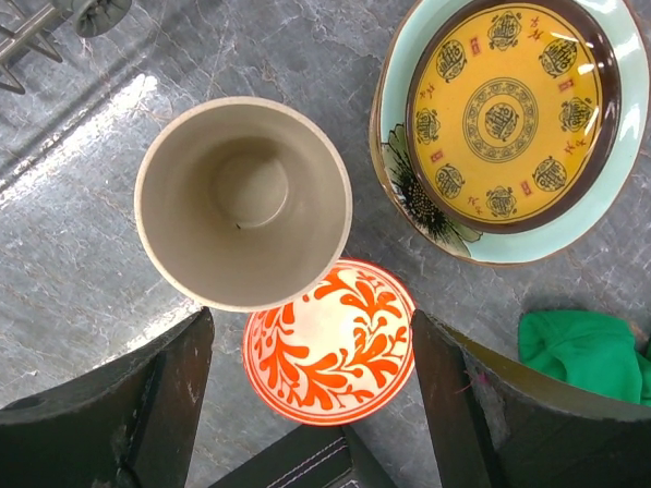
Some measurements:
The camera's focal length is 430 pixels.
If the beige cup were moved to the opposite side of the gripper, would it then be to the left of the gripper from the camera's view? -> No
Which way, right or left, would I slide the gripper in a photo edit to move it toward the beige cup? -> Left
